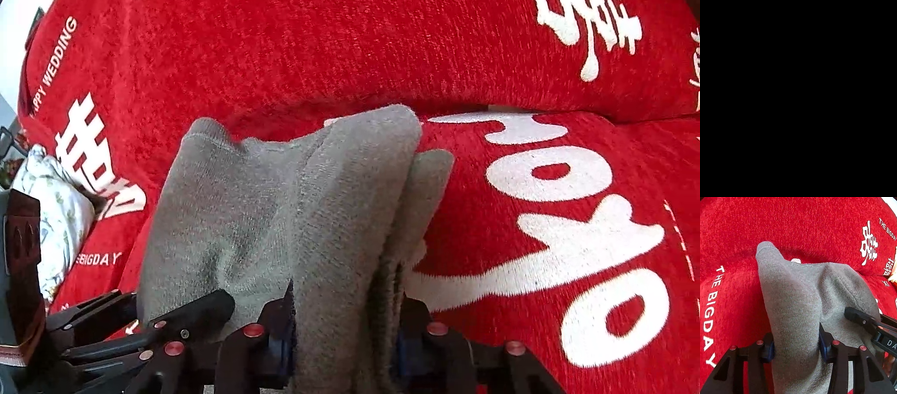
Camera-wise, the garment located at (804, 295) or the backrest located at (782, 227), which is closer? Of the backrest located at (782, 227) and the garment located at (804, 295), the one nearer the lens is the garment.
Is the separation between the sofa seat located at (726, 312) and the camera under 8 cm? nope
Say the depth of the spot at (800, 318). Along the camera's viewing axis, the spot at (800, 318) is 8.9 cm out.
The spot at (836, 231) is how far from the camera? From the viewpoint of this photo, the spot at (836, 231) is 20.0 cm away.
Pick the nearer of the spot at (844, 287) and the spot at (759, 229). Out of the spot at (844, 287) and the spot at (759, 229), closest to the camera is the spot at (844, 287).
